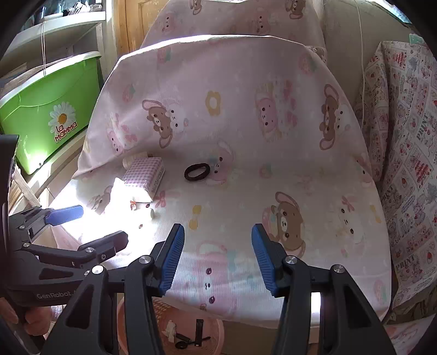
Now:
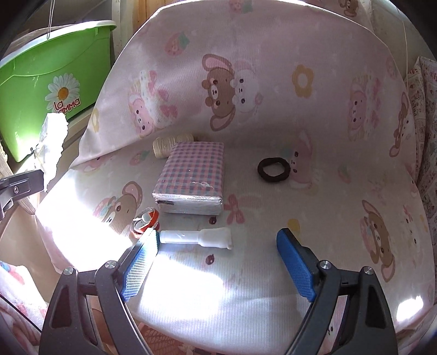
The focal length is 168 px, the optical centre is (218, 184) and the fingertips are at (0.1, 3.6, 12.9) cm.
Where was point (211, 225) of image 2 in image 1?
[146, 208]
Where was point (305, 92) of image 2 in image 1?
[216, 111]
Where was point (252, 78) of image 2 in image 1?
[179, 108]
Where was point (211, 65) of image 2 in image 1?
[148, 106]
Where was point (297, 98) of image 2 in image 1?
[210, 117]
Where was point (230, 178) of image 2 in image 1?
[165, 180]
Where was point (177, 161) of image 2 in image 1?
[130, 171]
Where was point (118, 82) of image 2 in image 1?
[99, 119]
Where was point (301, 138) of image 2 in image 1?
[222, 146]
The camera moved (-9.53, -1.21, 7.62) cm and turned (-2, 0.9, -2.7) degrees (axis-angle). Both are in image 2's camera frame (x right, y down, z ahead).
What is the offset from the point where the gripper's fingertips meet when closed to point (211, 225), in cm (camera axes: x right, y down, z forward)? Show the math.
In image 1: (146, 208)
Lens distortion: too large to triangulate
Depth by eye: about 13.2 cm
Right of the camera = (x - centre x) * depth / focal length = (211 - 218) * 13.2 / 168 = -0.5 cm
Down from the camera = (y - centre y) * depth / focal length = (225 - 184) * 13.2 / 168 = 3.2 cm
From the fingertips = (right, down, depth) - fingertips = (-0.5, 3.2, 13.2) - (0.1, 3.6, 12.9) = (-0.6, -0.4, 0.3) cm
Between the fingers? yes
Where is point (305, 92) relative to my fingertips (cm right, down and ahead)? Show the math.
In image 1: (216, 111)
Lens distortion: too large to triangulate
Depth by eye: about 14.4 cm
Right of the camera: about 9.5 cm
Down from the camera: about -10.0 cm
From the fingertips = (right, down, depth) - fingertips = (9.5, -10.0, 14.4) - (0.1, 3.6, 12.9) = (9.4, -13.6, 1.5) cm
Between the fingers? no
